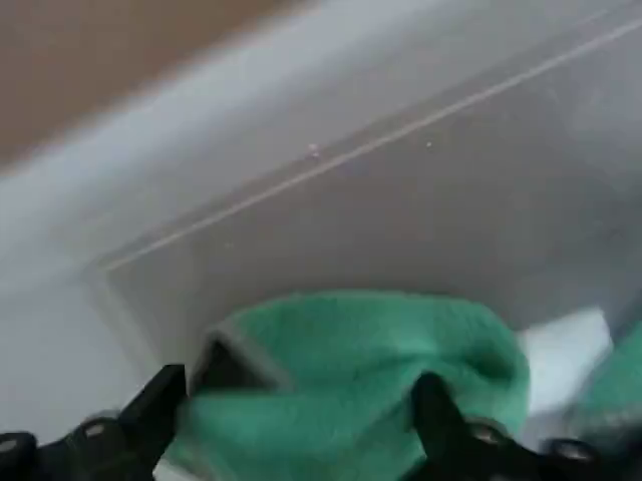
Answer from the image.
Say how much deeper the spot at pixel (192,361) sits than the green cloth located at (371,350). Answer in a sentence.

The spot at pixel (192,361) sits deeper in the scene than the green cloth located at (371,350), by 30 mm.

Say how much deeper the spot at pixel (202,69) sits than the spot at pixel (482,464). Answer in a sentence.

The spot at pixel (202,69) sits deeper in the scene than the spot at pixel (482,464), by 40 mm.

How much distance lies between the spot at pixel (482,464) and the green cloth located at (371,350), point to point? Answer in a sentence.

Measured in 3D, the distance from the spot at pixel (482,464) to the green cloth located at (371,350) is 49 mm.

